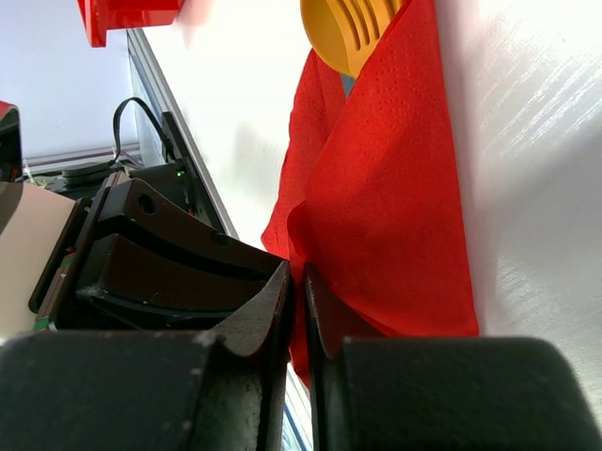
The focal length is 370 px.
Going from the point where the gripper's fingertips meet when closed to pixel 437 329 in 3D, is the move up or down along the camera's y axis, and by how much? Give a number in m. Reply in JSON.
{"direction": "down", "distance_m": 0.022}

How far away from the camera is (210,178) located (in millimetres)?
384

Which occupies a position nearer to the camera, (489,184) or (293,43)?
(489,184)

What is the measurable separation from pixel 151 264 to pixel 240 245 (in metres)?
0.04

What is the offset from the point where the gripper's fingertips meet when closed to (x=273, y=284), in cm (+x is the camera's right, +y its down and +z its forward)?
(-0.6, 0.1, -3.4)

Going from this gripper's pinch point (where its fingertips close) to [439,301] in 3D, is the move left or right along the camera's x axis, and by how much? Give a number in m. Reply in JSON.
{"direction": "right", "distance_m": 0.054}

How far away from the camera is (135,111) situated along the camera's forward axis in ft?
2.19

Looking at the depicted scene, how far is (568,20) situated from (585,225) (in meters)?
0.05

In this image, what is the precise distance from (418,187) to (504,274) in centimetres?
4.0

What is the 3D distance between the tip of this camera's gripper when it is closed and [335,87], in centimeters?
8.2

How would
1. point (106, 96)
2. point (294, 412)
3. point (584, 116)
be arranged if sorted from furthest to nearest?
1. point (106, 96)
2. point (294, 412)
3. point (584, 116)

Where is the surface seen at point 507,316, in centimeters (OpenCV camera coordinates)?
(6.9, 3.1, 12.3)

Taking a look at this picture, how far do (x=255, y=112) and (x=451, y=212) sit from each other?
0.546 feet

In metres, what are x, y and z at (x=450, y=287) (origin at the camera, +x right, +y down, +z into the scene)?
(0.053, 0.022, 0.132)

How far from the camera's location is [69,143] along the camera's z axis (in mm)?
669

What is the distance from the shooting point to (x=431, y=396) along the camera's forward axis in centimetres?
3.0

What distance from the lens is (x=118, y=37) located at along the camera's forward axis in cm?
57.2

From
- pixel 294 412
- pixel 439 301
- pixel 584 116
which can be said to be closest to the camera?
pixel 584 116

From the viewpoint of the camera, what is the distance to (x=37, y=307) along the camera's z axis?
11.1 cm

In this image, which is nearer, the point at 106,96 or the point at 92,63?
the point at 92,63

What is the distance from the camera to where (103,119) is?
67.1 cm

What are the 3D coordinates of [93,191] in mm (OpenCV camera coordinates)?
(-200, -32, 350)

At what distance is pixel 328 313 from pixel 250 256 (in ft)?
0.23

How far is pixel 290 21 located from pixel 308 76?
3.6cm

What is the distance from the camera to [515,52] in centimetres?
10.0

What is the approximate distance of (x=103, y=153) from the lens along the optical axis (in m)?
0.72

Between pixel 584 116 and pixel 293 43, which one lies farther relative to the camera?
pixel 293 43
